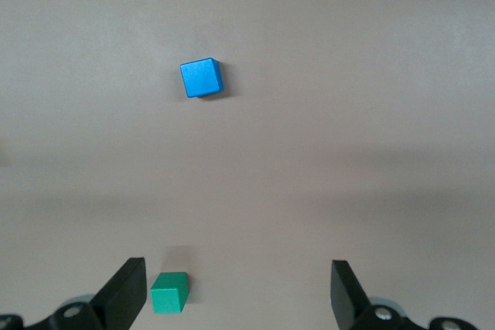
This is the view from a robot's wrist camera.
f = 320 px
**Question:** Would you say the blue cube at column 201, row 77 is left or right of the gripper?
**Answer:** Should be left.

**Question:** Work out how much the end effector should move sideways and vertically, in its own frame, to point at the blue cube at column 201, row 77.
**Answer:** Go 75 mm to the left and 133 mm up.

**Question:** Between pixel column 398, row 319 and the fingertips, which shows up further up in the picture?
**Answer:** The fingertips are further up in the picture.

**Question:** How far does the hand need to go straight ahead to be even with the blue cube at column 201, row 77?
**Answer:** Still 314 mm.

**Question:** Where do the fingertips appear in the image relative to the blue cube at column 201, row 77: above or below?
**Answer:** The fingertips appear below the blue cube at column 201, row 77 in the image.

